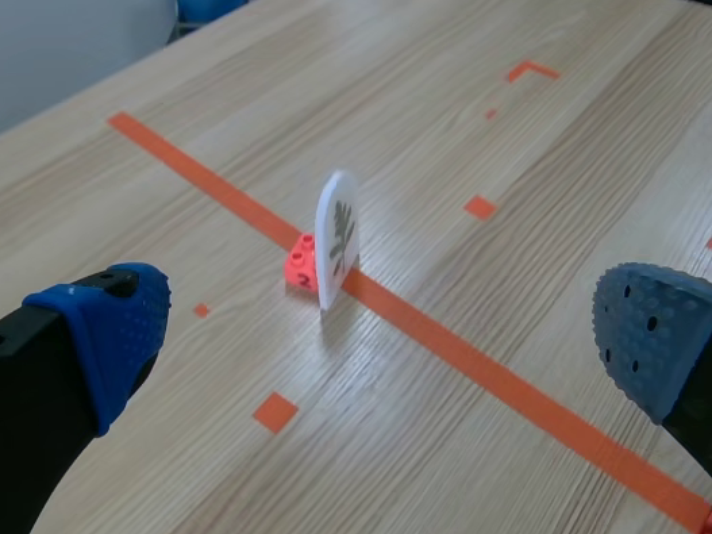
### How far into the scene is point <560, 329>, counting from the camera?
342 mm.

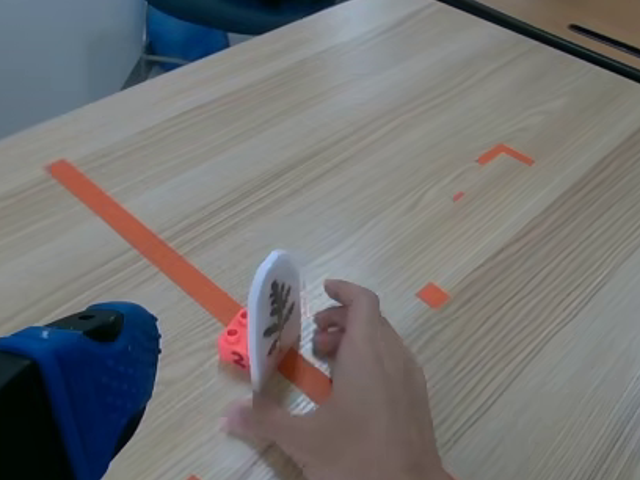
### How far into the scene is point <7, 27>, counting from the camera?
1300 mm.

